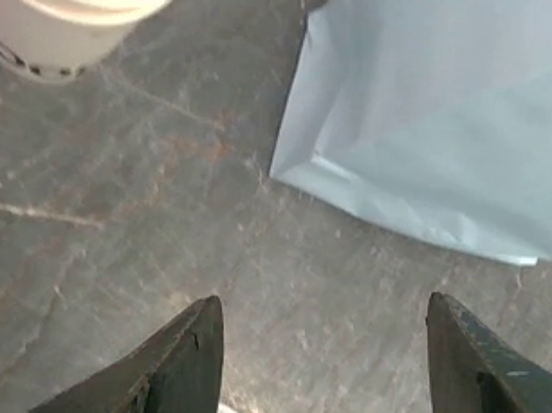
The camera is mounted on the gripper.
### Who's farther from the camera here, the spot at pixel (421, 132) or the spot at pixel (300, 64)?
spot at pixel (300, 64)

### how far the spot at pixel (421, 132) from the spot at pixel (318, 388)
In m, please. Leave out the unit.
0.177

### checking depth order, the spot at pixel (89, 85) or the spot at pixel (426, 67) nearer the camera?
spot at pixel (426, 67)

### How far away from the viewer does the spot at pixel (58, 316) sit in m? Leave out the unit.
0.356

### Estimate depth: the spot at pixel (258, 64). In m, please. Leave out the unit.
0.428

### For the log: distance between the spot at pixel (426, 67) and the spot at pixel (258, 64) in m? Leave out the unit.
0.156

### How far does the spot at pixel (300, 64) sit from the spot at pixel (58, 316) in m? Leave out the unit.
0.198

### the depth at the spot at pixel (318, 388) in m? Leave out the unit.
0.405

